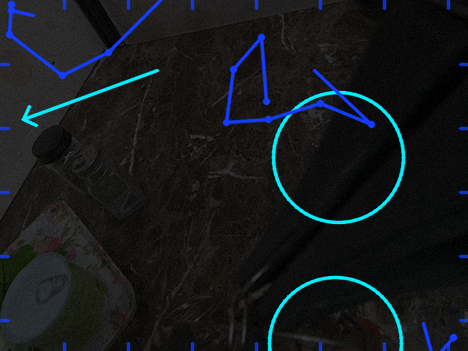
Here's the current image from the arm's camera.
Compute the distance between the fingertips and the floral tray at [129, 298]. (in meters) I'd put it at 0.262 metres.
